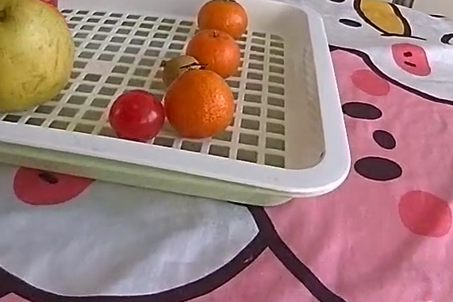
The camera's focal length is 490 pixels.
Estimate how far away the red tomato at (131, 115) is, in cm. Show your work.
True size ≈ 3.0 cm
Opposite edges: (109, 115), (164, 115)
Size in pixels = 164 − 109 = 55 px
Depth = focal length × true size / size in pixels = 490 × 3.0 / 55 = 26.7 cm
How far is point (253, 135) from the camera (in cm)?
28.4
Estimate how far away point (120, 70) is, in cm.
33.9
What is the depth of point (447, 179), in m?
0.284
